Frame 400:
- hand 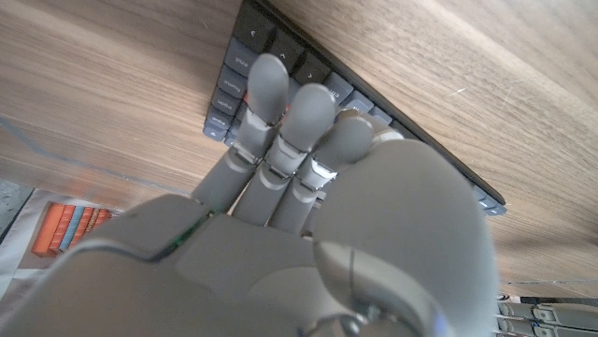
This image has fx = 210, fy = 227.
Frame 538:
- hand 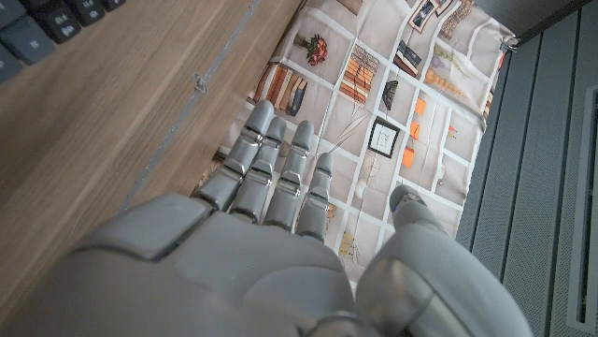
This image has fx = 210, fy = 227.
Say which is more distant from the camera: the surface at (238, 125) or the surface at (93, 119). My answer is the surface at (238, 125).
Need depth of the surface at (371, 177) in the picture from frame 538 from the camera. It's roughly 69.3 centimeters from the lens.
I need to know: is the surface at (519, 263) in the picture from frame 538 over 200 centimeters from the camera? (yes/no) no
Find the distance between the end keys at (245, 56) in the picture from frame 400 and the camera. That's 12.3 centimeters.
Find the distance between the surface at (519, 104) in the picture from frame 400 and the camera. Around 14.3 centimeters.
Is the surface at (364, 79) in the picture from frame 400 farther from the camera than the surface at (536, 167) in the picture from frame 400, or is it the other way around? The surface at (536, 167) in the picture from frame 400 is further away.
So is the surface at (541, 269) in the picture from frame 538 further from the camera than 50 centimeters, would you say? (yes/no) yes
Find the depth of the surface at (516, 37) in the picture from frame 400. 11.2 centimeters.
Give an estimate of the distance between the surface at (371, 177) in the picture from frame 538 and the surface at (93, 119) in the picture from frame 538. 65.8 centimeters
